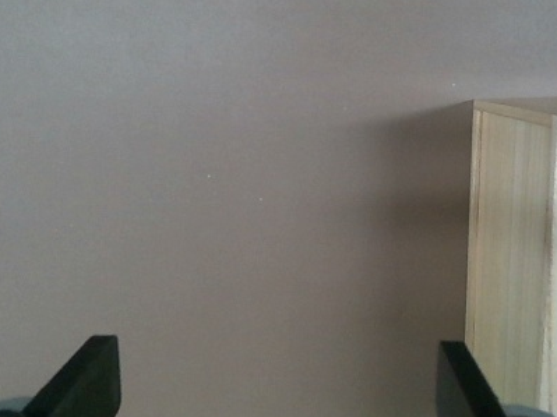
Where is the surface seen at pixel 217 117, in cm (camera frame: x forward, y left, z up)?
(62.1, 7.0, 10.5)

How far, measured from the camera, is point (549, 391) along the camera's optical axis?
460 millimetres

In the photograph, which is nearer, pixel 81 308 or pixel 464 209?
pixel 464 209

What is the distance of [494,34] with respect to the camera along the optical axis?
1.915ft

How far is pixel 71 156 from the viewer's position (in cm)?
63.9

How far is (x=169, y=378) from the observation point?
27.76 inches

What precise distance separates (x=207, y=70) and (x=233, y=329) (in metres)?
0.316

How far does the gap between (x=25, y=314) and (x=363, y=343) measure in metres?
0.417

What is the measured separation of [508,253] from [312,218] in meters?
0.227

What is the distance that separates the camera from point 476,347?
641 millimetres

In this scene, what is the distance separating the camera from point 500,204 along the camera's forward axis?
0.539m

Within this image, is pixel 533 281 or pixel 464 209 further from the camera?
pixel 464 209

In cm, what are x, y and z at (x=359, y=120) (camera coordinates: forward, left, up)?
(61.5, -9.4, 10.2)

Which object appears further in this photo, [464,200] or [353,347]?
[353,347]

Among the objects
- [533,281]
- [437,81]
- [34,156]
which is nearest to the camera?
[533,281]

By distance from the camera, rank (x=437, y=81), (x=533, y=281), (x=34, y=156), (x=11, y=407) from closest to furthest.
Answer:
(x=11, y=407)
(x=533, y=281)
(x=437, y=81)
(x=34, y=156)

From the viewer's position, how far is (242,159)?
0.632 metres

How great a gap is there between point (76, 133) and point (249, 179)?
20.5cm

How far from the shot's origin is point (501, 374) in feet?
1.821

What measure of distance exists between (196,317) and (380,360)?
9.30 inches

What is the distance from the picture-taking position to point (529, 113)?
0.455 metres

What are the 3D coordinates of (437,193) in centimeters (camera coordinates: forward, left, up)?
(63.2, -18.9, 1.8)

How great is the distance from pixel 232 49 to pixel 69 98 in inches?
7.66
